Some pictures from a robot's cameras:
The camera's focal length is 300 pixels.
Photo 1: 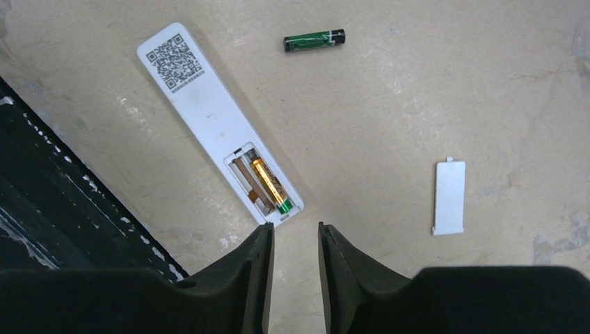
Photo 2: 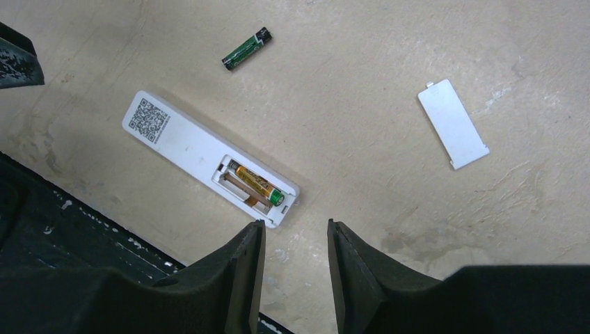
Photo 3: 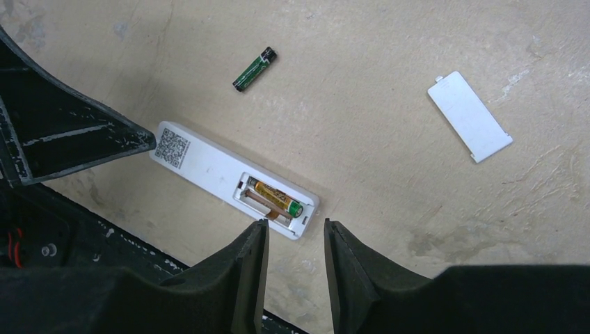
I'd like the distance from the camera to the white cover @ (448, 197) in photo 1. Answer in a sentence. The camera depth at the white cover @ (448, 197) in photo 1 is 24.4 cm.
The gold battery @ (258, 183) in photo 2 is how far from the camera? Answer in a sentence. The camera depth at the gold battery @ (258, 183) in photo 2 is 22.0 cm.
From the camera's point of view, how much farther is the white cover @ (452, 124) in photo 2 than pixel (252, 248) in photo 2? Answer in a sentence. Behind pixel (252, 248) in photo 2, at a greater camera distance, sits the white cover @ (452, 124) in photo 2, by 10.9 cm.
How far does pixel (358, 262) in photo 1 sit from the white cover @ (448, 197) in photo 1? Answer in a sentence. The segment joining the white cover @ (448, 197) in photo 1 and pixel (358, 262) in photo 1 has a length of 18.7 cm.
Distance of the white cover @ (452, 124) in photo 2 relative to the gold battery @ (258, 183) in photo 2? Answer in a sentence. The vector from the gold battery @ (258, 183) in photo 2 to the white cover @ (452, 124) in photo 2 has a length of 14.6 cm.
